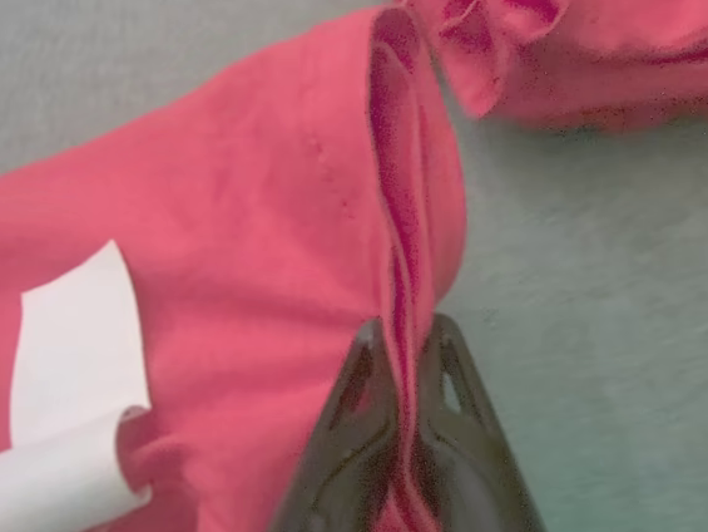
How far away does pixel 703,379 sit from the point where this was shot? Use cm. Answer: 15.3 cm
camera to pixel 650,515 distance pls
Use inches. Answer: 5.5 in
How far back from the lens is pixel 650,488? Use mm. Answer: 142 mm
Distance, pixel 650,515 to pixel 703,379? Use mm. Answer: 38 mm
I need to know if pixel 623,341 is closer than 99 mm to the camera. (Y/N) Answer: N
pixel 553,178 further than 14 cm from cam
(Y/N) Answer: Y
